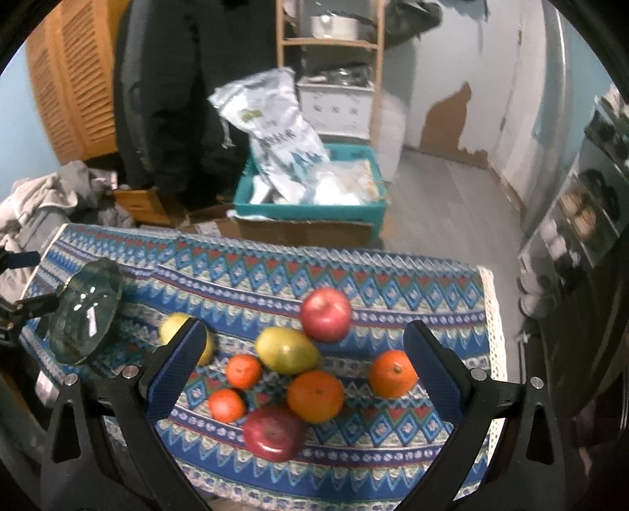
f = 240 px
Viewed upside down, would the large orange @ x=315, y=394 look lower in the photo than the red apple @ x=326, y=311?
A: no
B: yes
A: no
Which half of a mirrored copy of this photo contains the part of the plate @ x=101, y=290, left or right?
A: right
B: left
A: right
